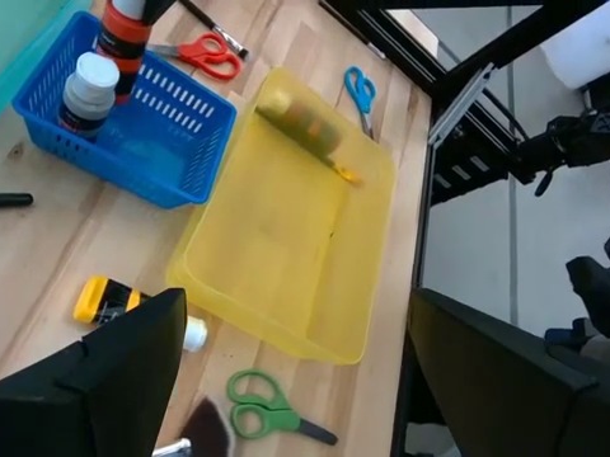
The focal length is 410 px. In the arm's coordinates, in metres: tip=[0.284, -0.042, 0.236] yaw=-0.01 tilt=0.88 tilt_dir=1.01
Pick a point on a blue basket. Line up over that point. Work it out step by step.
Blue basket: pixel (155, 151)
Where the gripper would land: (98, 361)
Error right in the image: about 0.026 m
Error up in the image: about 0.190 m
Image right, in the arm's axes = (cos(yaw), sin(yaw)) = (cos(-0.01), sin(-0.01)) = (1.000, -0.010)
Image up, in the arm's axes = (-sin(yaw), cos(yaw)) = (0.010, 1.000)
Move = error right * image right + error up * image up = 0.026 * (1.000, -0.010) + 0.190 * (0.010, 1.000) = (0.028, 0.190) m
Target = tip + move = (0.284, -0.042) + (0.028, 0.190) = (0.312, 0.148) m
Length of the move = sqrt(0.028^2 + 0.190^2) = 0.192 m
Lined up already (within 0.02 m)? 0.192 >= 0.02, so no
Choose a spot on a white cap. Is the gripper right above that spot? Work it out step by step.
White cap: pixel (97, 69)
Where the gripper would land: (98, 361)
Error right in the image: about -0.046 m
Error up in the image: about 0.177 m
Image right, in the arm's axes = (cos(yaw), sin(yaw)) = (cos(-0.01), sin(-0.01)) = (1.000, -0.010)
Image up, in the arm's axes = (-sin(yaw), cos(yaw)) = (0.010, 1.000)
Move = error right * image right + error up * image up = -0.046 * (1.000, -0.010) + 0.177 * (0.010, 1.000) = (-0.044, 0.177) m
Target = tip + move = (0.284, -0.042) + (-0.044, 0.177) = (0.240, 0.135) m
Length of the move = sqrt((-0.044)^2 + 0.177^2) = 0.182 m
Lined up (within 0.02 m)? 0.182 >= 0.02, so no
